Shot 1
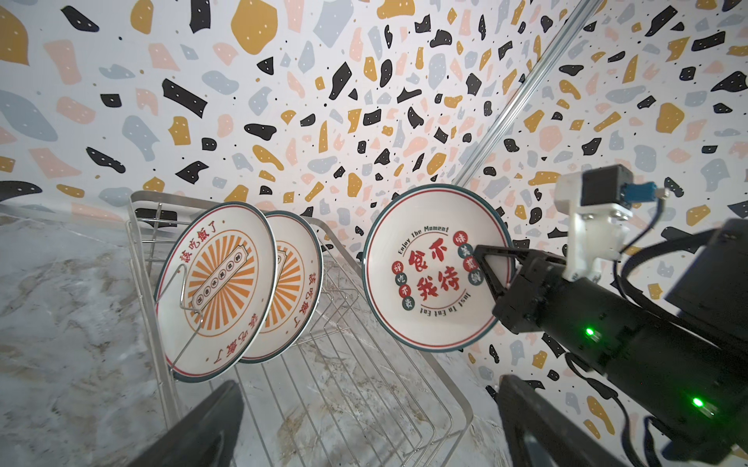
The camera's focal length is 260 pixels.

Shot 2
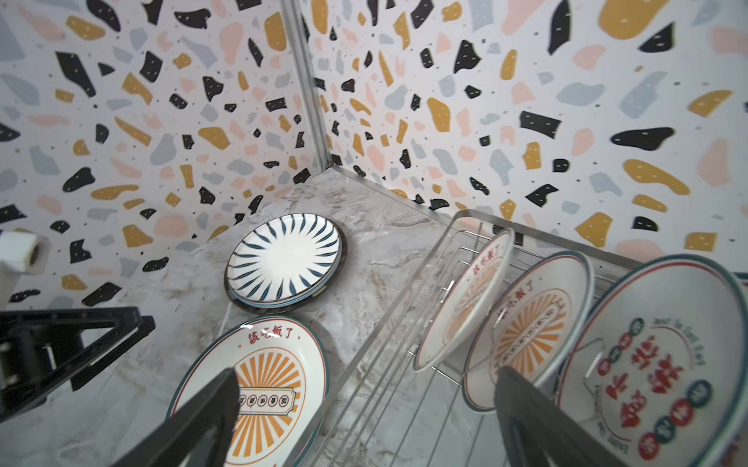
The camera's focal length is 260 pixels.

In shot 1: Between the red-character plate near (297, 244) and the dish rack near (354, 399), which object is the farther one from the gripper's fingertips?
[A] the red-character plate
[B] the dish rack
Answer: B
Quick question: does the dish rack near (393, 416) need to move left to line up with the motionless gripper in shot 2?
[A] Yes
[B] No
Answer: A
